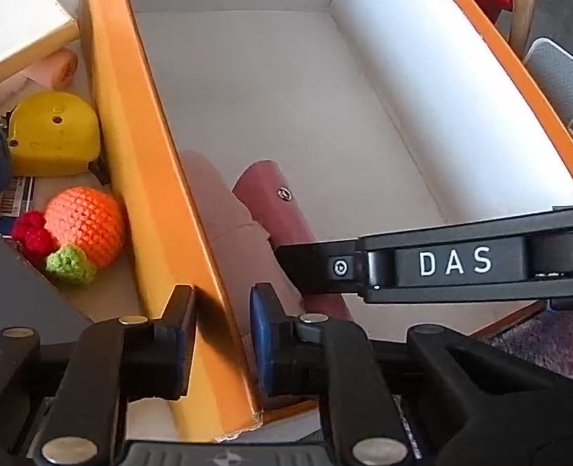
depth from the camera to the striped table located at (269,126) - Not in the image.
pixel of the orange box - (148,122)
